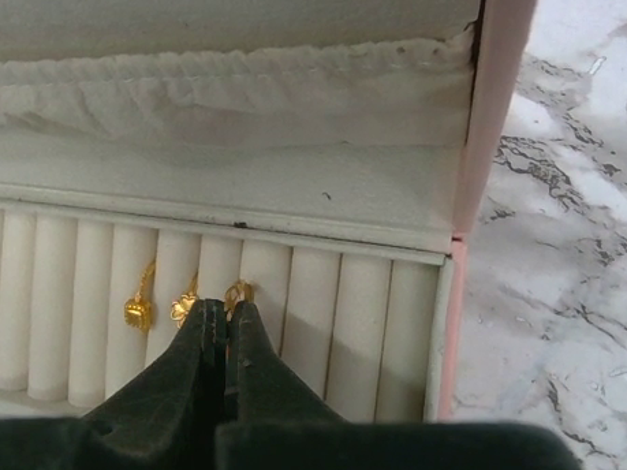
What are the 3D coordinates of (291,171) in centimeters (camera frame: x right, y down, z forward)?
(-0.6, -1.5, 14.2)

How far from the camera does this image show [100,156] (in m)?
0.154

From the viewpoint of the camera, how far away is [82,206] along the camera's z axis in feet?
0.521

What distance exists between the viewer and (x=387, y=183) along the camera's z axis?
0.137m

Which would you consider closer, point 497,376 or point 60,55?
point 60,55

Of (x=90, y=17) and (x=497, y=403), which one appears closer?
(x=90, y=17)

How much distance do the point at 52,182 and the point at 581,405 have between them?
0.603 feet

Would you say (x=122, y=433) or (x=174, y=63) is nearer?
(x=122, y=433)

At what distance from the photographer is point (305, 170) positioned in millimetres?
141

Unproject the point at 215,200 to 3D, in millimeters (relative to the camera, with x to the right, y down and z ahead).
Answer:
(-25, -9, 148)

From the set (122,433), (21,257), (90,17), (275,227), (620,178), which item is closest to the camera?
(122,433)

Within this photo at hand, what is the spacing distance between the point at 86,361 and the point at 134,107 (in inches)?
3.71

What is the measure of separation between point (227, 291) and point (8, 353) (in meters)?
0.077

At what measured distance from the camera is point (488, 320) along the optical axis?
0.699 ft

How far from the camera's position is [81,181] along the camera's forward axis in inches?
6.20

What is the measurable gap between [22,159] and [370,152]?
0.098 metres

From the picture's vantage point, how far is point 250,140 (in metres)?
0.131

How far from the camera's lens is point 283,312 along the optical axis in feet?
0.520

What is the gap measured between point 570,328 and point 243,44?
0.161m

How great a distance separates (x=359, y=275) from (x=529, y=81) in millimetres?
103

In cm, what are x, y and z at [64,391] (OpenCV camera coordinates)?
(-7.6, 4.8, 17.4)

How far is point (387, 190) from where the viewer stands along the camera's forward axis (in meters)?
0.137

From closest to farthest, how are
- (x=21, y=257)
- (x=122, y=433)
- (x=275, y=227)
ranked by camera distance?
1. (x=122, y=433)
2. (x=275, y=227)
3. (x=21, y=257)
